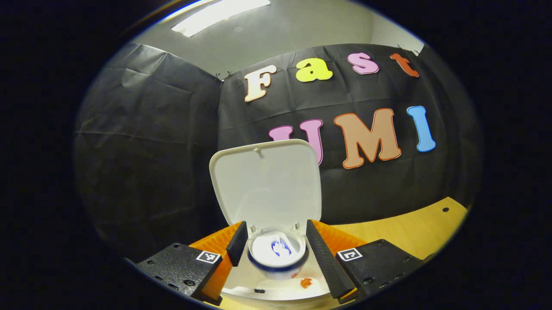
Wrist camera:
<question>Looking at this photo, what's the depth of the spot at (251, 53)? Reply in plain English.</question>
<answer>The range from the camera to the spot at (251, 53) is 1.372m.</answer>
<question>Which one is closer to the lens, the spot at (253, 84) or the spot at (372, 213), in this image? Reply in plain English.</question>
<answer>Comparing the spot at (253, 84) and the spot at (372, 213), the smaller distance from the camera belongs to the spot at (372, 213).</answer>
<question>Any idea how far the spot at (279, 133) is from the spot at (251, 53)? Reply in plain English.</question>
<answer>The estimated distance from the spot at (251, 53) to the spot at (279, 133) is 1.630m.</answer>
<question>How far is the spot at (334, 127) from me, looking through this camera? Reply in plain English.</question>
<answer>Measured from the camera, the spot at (334, 127) is 0.652m away.</answer>
